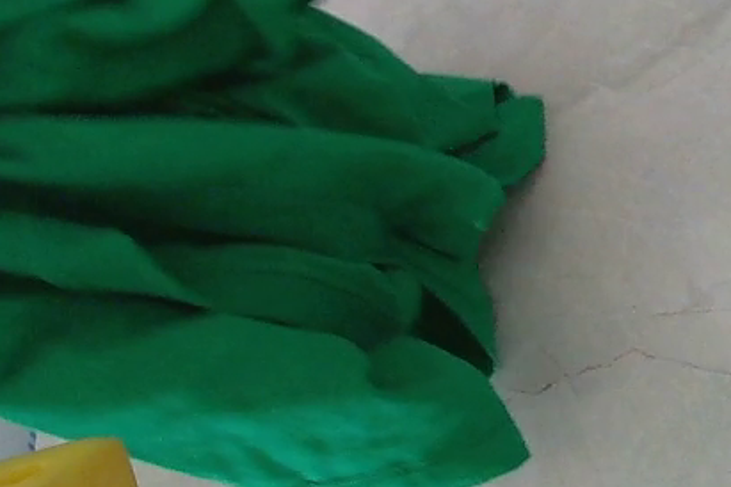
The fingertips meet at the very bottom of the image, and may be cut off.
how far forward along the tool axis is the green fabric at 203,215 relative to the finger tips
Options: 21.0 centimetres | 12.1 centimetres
12.1 centimetres
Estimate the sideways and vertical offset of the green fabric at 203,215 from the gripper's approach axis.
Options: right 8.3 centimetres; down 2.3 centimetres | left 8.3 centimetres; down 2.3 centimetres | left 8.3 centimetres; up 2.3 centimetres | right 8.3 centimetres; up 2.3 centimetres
left 8.3 centimetres; down 2.3 centimetres
